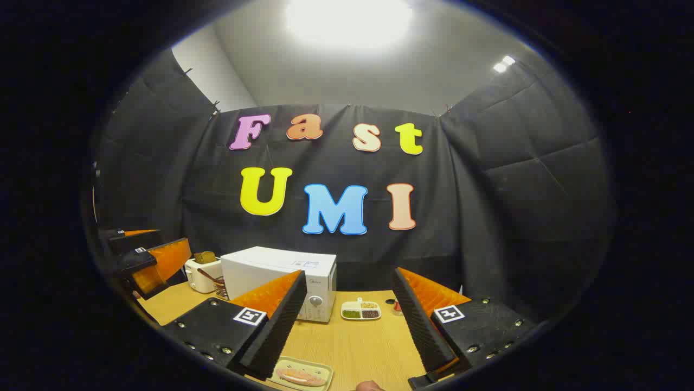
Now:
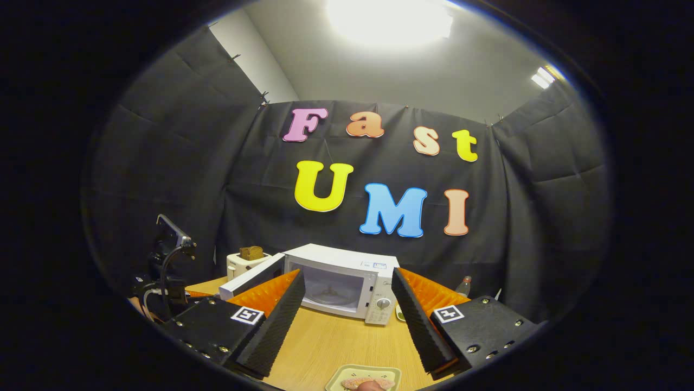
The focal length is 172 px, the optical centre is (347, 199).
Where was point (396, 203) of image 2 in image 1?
[335, 202]
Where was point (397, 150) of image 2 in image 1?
[336, 149]
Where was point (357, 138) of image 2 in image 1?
[296, 141]
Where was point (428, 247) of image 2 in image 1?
[373, 243]
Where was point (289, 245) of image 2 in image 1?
[237, 249]
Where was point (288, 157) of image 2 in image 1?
[234, 165]
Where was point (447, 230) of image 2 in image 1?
[392, 225]
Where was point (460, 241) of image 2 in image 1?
[407, 235]
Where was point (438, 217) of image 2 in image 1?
[381, 213]
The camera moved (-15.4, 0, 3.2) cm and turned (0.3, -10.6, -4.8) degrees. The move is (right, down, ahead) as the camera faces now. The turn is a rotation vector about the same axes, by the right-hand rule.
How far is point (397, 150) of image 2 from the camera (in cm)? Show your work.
Match in image 1: (336, 149)
Lens distortion: too large to triangulate
Estimated depth ~ 96.5 cm
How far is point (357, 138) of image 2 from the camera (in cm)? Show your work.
Match in image 1: (296, 141)
Lens distortion: too large to triangulate
Estimated depth ~ 101.3 cm
